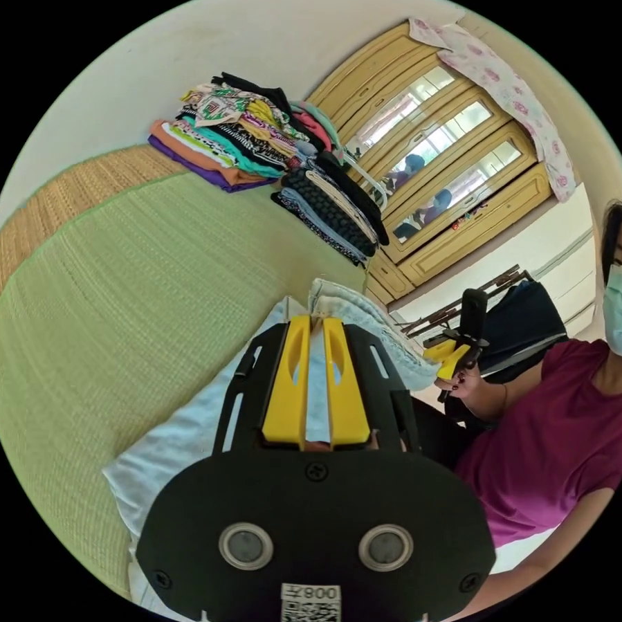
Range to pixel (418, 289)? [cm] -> 232.2 cm
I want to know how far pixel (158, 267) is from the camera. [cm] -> 36.3 cm
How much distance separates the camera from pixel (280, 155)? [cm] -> 71.9 cm
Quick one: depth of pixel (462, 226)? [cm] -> 148.5 cm
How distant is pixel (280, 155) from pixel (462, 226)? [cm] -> 181.8 cm
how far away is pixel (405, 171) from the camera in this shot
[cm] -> 143.3 cm
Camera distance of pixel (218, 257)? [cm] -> 48.0 cm
